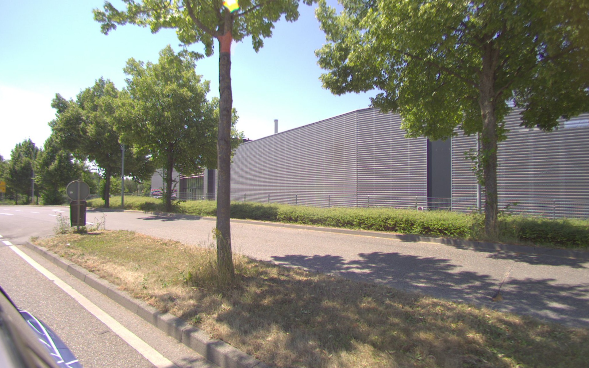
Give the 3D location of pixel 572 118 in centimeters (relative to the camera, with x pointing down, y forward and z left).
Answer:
(-186, 901, -833)

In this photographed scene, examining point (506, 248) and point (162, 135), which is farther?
point (162, 135)

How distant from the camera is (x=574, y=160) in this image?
15029mm

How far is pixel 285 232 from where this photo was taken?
33.0 feet

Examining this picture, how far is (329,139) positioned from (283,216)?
35.1 ft

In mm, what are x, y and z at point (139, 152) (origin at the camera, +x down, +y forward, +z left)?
(-1984, 20826, 10273)

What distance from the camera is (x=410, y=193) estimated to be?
20261mm

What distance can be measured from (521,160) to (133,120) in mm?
20253

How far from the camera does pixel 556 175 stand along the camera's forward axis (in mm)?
15449

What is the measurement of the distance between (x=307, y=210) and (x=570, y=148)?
13368 millimetres

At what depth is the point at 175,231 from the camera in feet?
35.3

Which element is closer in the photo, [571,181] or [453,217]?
[453,217]

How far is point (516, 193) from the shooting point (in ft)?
54.2

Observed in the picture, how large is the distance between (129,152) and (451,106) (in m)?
22.1

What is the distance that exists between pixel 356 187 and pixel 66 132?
2167 centimetres

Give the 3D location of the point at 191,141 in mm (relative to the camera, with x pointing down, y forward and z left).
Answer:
(-2239, 17053, 5468)

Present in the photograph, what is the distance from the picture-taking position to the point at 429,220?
474 inches

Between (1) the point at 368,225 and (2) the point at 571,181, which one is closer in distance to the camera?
(1) the point at 368,225

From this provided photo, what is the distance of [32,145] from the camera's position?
47.6 meters

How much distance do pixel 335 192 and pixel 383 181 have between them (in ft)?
14.5

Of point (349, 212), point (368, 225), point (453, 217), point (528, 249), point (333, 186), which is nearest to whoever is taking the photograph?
point (528, 249)

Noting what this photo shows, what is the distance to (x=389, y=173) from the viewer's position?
21.2 metres

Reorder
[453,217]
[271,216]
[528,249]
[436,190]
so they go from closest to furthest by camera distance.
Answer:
[528,249] → [453,217] → [271,216] → [436,190]
